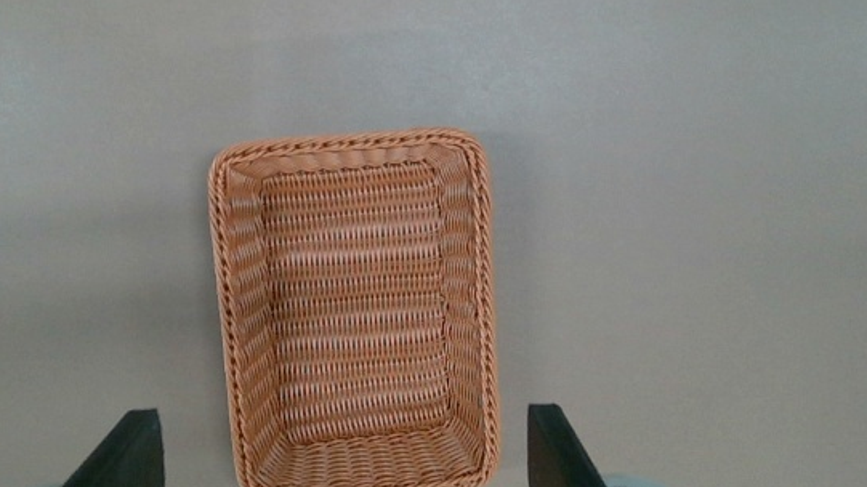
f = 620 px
Depth-wise, along the approach, the basket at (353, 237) lies in front of the fingers by 43.9 cm.
